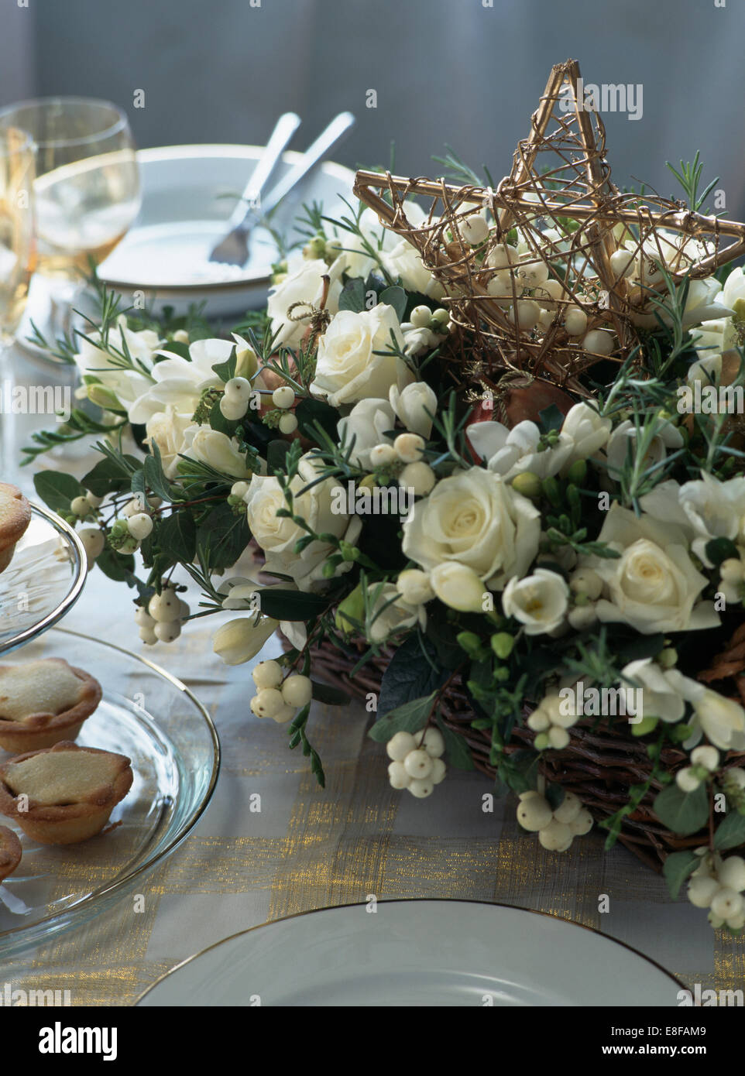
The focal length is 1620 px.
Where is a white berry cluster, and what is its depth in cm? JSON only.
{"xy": [554, 820], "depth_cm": 77.6}
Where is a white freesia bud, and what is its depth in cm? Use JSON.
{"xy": [537, 601], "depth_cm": 72.1}
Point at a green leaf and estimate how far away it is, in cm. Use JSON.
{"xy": [409, 675], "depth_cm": 77.8}
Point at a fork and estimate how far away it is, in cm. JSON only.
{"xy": [279, 192], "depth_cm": 137.2}
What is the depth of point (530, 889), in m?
0.82
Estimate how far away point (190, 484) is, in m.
0.84
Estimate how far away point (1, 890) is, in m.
0.81
